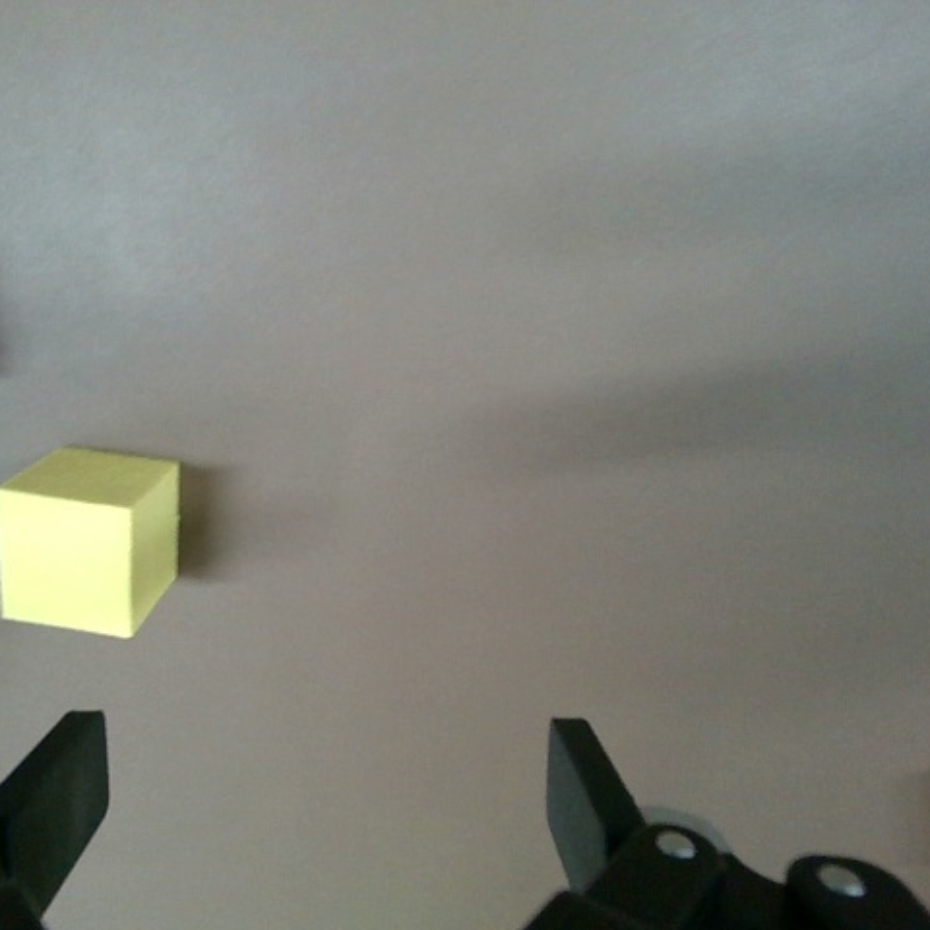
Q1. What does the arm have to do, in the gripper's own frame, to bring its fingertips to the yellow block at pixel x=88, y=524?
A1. Left by 0.111m / up by 0.028m / forward by 0.152m.

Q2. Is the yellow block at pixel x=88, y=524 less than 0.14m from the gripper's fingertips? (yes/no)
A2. No.

